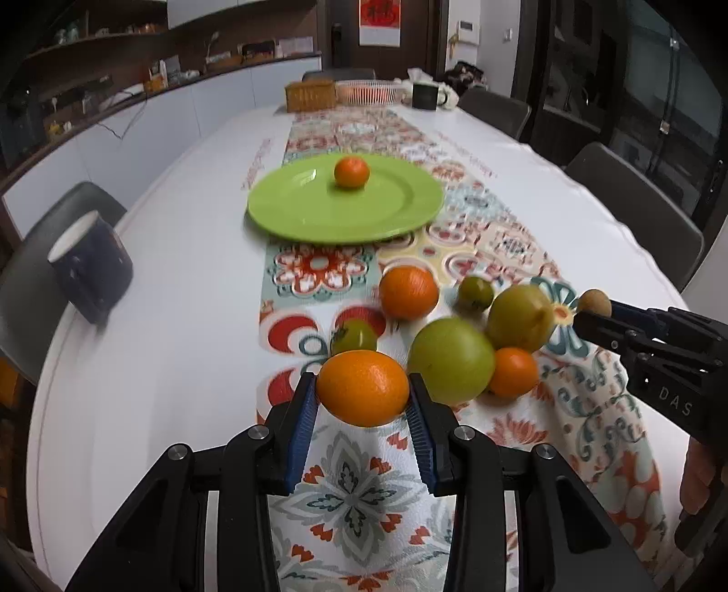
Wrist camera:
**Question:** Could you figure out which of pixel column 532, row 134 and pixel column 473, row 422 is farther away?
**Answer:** Pixel column 532, row 134

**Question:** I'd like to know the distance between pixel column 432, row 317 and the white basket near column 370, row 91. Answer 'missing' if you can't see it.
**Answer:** Approx. 87.9 cm

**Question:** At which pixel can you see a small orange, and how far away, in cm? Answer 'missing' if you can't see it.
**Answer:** column 351, row 171, 28.7 cm

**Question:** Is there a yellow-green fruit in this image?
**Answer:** Yes

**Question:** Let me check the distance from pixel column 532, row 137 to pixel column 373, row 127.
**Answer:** Approx. 166.5 cm

